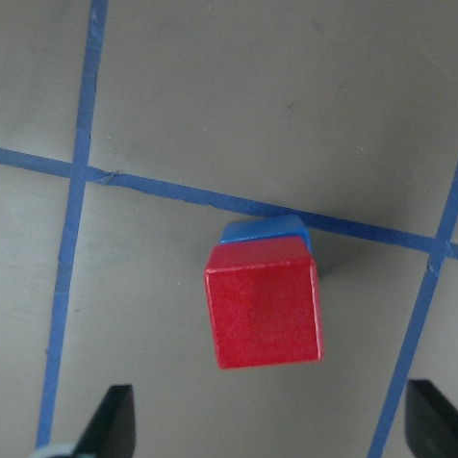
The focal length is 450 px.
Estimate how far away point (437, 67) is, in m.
0.266
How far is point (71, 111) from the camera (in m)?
0.280
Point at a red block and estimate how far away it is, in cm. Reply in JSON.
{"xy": [261, 283], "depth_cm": 19.8}
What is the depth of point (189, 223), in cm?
29.2
